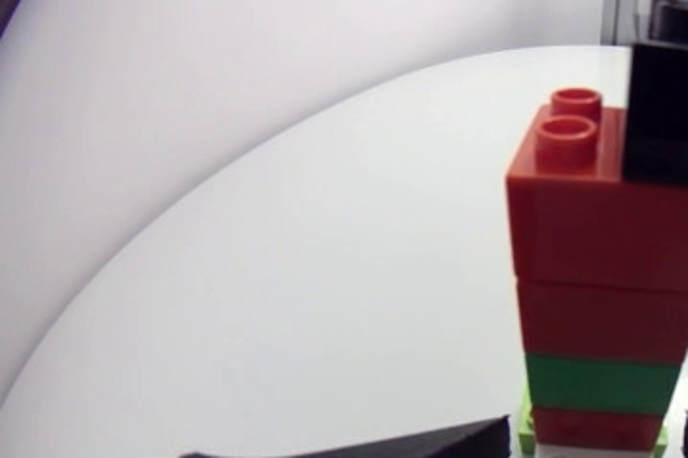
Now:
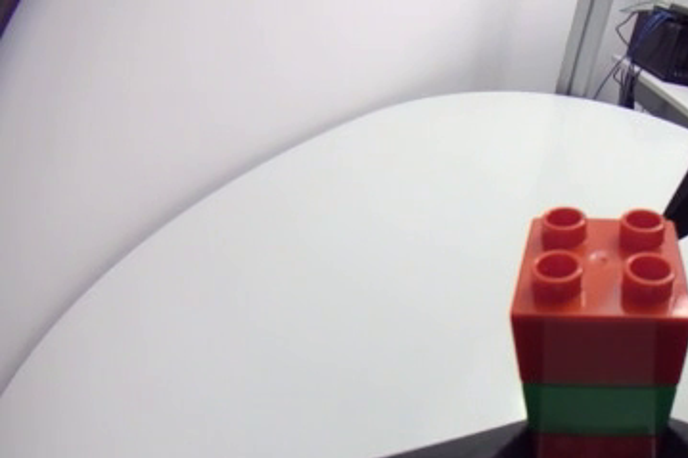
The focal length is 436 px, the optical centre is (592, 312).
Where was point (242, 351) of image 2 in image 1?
[222, 295]
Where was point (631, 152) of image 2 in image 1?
hidden
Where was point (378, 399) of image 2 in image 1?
[353, 332]
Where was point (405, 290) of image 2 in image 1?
[409, 215]
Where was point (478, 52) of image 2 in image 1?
[513, 14]
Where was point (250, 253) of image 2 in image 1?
[253, 205]
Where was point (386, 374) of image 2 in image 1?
[369, 303]
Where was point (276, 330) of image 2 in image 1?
[261, 270]
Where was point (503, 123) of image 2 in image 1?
[541, 68]
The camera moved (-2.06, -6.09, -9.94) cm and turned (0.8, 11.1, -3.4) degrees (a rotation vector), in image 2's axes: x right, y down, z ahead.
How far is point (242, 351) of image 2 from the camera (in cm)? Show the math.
In image 1: (222, 295)
Lens distortion: too large to triangulate
Depth by eye ≈ 28.3 cm
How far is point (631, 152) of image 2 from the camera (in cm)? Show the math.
In image 1: hidden, so can't triangulate
Depth by eye ≈ 71.9 cm
